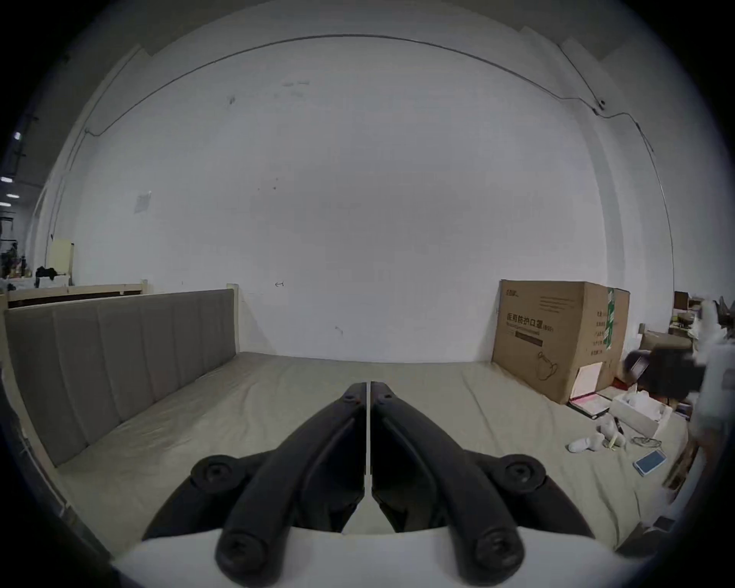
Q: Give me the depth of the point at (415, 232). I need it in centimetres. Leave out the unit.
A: 110.5
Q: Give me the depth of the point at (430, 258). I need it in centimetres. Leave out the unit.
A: 111.7
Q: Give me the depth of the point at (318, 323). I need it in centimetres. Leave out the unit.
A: 111.7
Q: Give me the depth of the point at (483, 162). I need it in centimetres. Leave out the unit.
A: 107.7
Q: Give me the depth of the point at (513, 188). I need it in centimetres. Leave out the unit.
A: 109.1
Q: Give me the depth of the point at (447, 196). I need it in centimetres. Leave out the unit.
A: 109.4
